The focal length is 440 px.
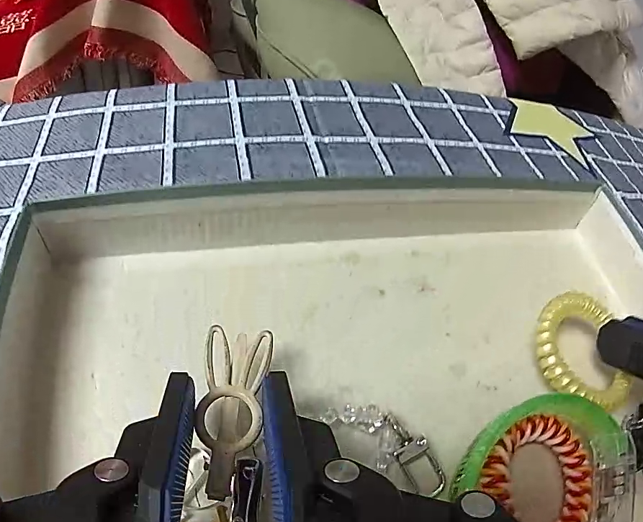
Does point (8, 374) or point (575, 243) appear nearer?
point (8, 374)

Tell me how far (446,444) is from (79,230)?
15.8 centimetres

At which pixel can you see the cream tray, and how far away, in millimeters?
[297,226], 184 millimeters

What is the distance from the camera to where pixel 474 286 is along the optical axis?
0.194 meters

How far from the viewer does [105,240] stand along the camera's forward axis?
16.1cm

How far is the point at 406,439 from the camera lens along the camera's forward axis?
13.6cm

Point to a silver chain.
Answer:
(383, 432)

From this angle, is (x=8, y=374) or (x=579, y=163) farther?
(x=579, y=163)

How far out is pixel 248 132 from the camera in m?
0.244

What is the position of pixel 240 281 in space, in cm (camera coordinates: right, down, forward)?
(-3.2, 0.8, 17.3)

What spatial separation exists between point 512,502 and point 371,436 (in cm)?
5.8

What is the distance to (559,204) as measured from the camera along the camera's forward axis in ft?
0.714

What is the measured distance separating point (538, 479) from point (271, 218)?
0.146 metres

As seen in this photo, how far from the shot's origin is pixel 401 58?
0.507 m

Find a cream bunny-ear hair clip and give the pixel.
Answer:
[230, 400]

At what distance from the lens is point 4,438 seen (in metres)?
0.099

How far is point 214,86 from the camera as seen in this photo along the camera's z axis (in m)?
0.270

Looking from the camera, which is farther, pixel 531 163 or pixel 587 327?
pixel 531 163

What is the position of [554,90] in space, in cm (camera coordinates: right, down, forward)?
(36.3, -25.1, 57.1)

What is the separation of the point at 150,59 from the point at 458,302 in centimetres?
68.8
